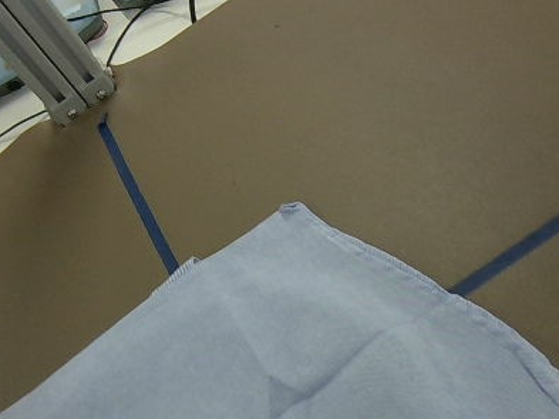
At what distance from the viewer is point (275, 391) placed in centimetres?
39.5

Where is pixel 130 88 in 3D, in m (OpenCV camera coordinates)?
(-0.142, -0.115, 0.639)

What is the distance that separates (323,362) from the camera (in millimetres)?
395

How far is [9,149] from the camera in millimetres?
656

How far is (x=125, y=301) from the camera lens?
1.597 feet

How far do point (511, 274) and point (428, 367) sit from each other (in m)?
0.076

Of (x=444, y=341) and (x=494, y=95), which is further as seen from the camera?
(x=494, y=95)

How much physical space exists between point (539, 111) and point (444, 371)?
198mm

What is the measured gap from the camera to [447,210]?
0.432m

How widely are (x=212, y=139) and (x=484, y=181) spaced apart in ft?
0.755

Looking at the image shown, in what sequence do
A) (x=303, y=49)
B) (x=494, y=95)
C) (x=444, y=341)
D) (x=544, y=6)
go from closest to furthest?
(x=444, y=341)
(x=494, y=95)
(x=544, y=6)
(x=303, y=49)

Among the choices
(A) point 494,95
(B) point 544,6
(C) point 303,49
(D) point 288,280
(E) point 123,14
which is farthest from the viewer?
(E) point 123,14

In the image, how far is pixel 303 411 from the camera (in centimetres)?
38.2

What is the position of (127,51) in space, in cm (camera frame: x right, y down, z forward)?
(-19.8, -20.5, 87.7)

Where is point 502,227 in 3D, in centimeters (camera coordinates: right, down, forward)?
(13.9, 1.2, 41.0)

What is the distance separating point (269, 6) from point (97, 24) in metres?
0.366

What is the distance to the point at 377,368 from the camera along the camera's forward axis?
1.252 feet

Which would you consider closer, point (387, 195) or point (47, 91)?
point (387, 195)

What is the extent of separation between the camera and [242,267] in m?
0.458

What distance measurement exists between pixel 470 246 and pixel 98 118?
37.8 centimetres

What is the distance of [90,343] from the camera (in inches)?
18.69

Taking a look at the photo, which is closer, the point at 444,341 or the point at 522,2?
the point at 444,341

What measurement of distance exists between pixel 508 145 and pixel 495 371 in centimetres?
16.2
